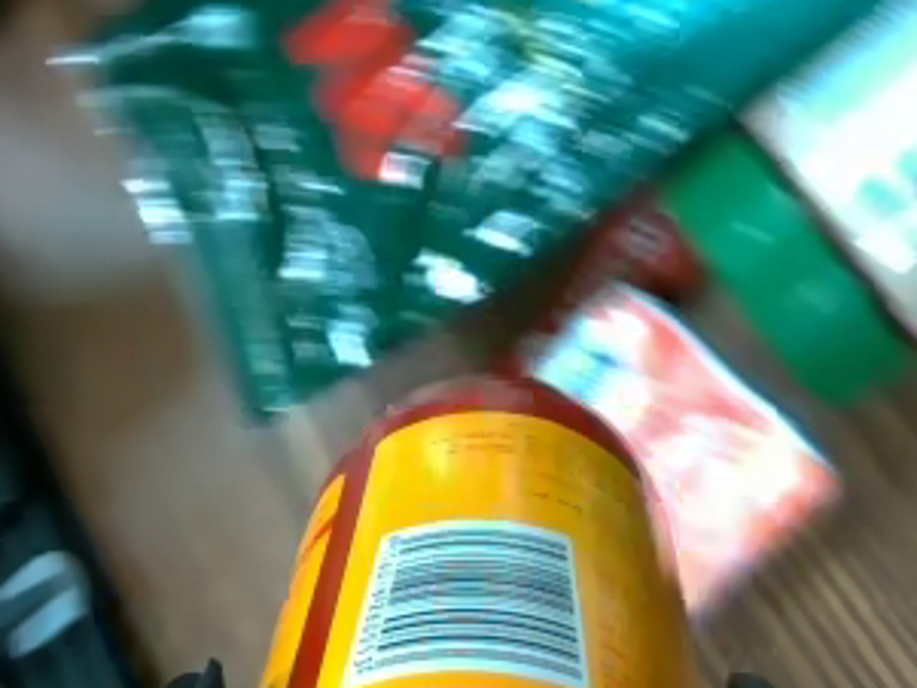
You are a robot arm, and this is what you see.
Could you estimate how far the green lid at (778, 266) is from the camera? -> about 209 millimeters
To pick up the green lid at (778, 266), how wide is it across? -> about 22 millimeters
How much length does the green lid at (778, 266) have? -> about 68 millimeters
